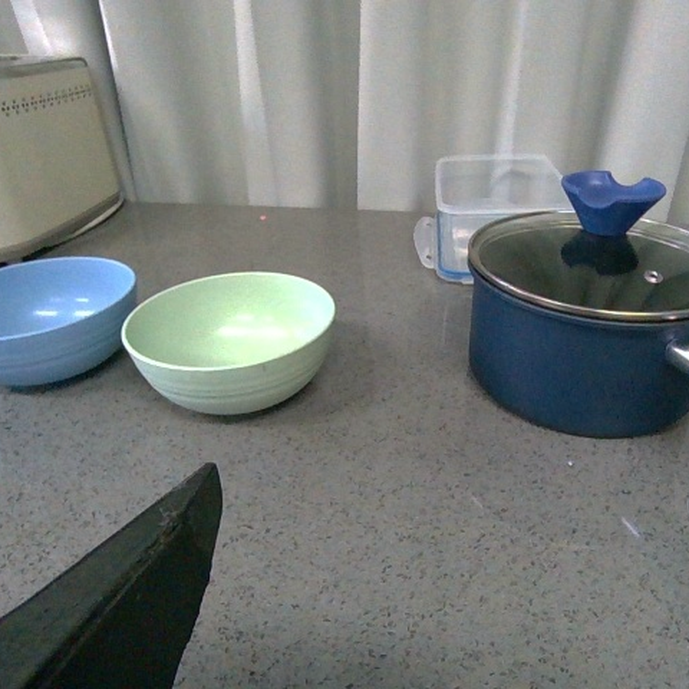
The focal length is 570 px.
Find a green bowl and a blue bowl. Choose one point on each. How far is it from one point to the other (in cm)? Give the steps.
Green bowl: pixel (233, 343), depth ≈ 42.0 cm
Blue bowl: pixel (3, 319), depth ≈ 42.4 cm
Offset across the image ≈ 17.5 cm
Depth offset = 42.4 - 42.0 = 0.4 cm
Total distance = √(offset across the image² + depth offset²) = √(17.5² + 0.4²) = 17.5 cm
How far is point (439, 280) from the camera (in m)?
0.548
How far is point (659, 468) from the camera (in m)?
0.321
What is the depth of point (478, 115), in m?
0.681
